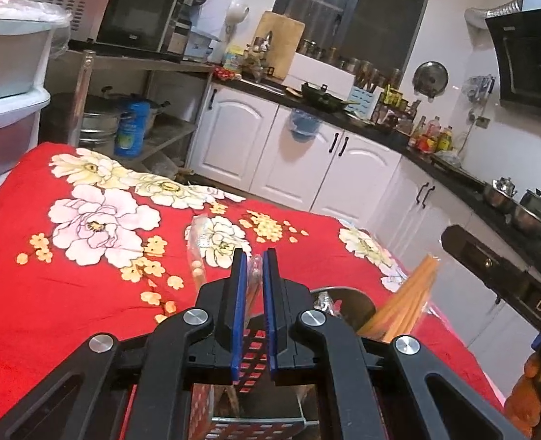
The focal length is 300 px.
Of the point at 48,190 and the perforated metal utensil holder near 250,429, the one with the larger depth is the point at 48,190.
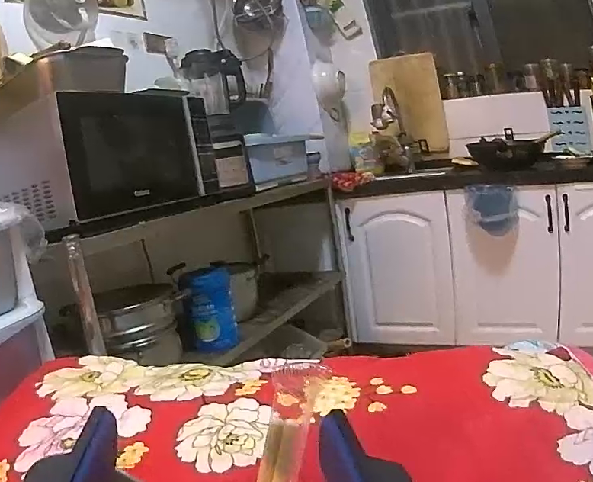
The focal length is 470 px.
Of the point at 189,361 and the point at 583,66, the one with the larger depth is the point at 583,66.
